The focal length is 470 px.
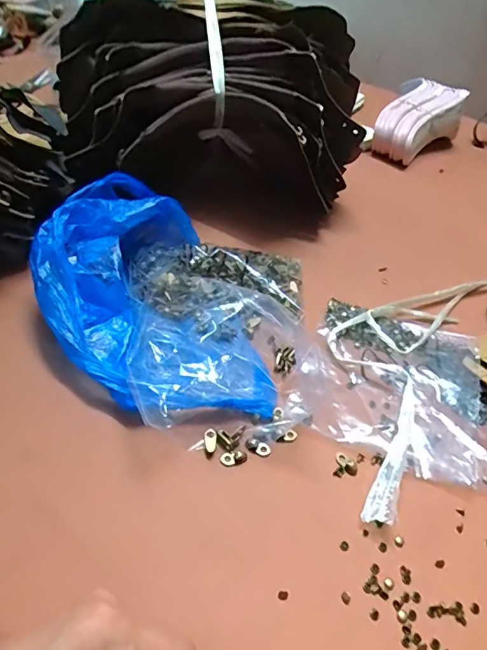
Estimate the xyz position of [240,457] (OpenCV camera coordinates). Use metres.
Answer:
(-0.002, 0.093, 0.329)

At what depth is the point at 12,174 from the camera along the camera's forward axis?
1.383ft

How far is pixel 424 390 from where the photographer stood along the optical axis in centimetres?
38.7

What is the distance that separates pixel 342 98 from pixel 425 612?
46.6cm

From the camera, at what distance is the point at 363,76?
1008 mm

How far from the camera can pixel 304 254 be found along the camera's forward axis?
1.691ft

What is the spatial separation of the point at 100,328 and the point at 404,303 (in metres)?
0.284

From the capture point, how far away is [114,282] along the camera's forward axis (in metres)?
0.390

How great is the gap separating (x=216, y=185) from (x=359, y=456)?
0.434 m

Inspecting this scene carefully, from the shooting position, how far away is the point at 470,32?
1.015m

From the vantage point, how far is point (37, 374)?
43.4cm

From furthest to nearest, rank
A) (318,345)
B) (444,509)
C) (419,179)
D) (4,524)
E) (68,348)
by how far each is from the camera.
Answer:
(419,179) > (4,524) > (318,345) > (68,348) > (444,509)

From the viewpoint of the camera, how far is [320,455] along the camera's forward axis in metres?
0.339

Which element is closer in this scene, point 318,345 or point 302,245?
point 318,345

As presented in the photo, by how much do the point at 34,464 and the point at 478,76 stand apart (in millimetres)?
1168

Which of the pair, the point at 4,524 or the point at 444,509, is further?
the point at 4,524

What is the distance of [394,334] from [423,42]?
0.877m

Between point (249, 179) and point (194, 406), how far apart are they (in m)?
0.430

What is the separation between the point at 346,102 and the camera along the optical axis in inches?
20.02

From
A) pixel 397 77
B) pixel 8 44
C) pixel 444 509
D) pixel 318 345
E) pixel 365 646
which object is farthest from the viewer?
pixel 397 77

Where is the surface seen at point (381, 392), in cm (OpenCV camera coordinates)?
(11.3, 5.5, 38.6)

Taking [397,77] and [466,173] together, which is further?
[397,77]

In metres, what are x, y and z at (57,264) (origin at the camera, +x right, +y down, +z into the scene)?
(-0.150, -0.049, 0.381)
